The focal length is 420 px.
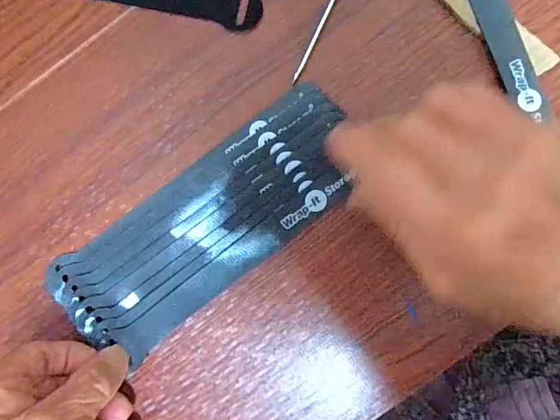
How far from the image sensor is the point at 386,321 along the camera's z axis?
0.251 metres

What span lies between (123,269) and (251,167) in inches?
3.87

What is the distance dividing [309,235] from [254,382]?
92mm

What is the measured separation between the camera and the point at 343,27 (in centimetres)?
24.8

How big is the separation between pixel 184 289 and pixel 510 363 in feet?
0.801

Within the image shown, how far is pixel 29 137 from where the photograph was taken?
26.7 centimetres

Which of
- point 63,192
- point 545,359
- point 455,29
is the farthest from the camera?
point 545,359

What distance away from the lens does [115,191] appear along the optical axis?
0.262 metres

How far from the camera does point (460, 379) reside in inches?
12.29

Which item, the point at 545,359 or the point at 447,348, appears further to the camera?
the point at 545,359

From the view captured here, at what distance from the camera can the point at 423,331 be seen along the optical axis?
24.8 centimetres

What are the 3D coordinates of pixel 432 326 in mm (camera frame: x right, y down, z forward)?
(88, 67, 247)

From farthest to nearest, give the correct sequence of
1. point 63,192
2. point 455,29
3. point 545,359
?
point 545,359 > point 63,192 > point 455,29

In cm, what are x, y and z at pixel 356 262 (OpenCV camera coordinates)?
(4.5, 3.1, 25.2)

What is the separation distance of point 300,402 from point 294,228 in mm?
101

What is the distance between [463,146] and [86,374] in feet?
0.714

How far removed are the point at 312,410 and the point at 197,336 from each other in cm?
8.0

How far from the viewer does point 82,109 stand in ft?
0.863

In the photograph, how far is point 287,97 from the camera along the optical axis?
0.812ft

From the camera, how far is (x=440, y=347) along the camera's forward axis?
0.247m

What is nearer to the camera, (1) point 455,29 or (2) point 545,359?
(1) point 455,29

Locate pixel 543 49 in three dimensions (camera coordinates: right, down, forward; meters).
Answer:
(0.149, -0.091, 0.228)

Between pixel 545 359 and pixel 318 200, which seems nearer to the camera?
pixel 318 200
